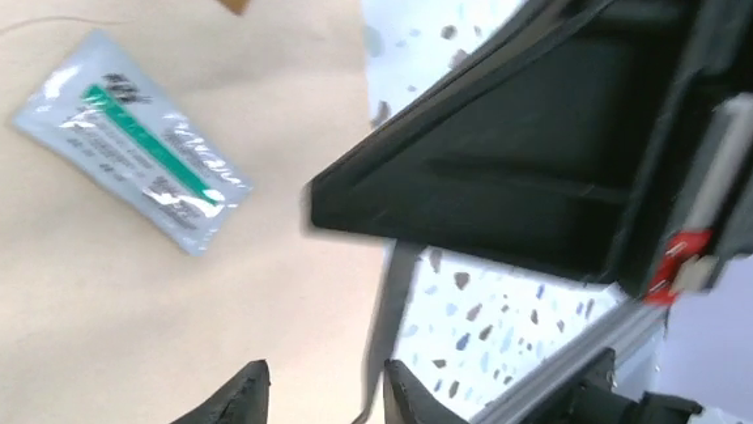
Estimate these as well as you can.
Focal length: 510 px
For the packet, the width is 4.6 cm.
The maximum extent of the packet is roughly 9.1 cm.
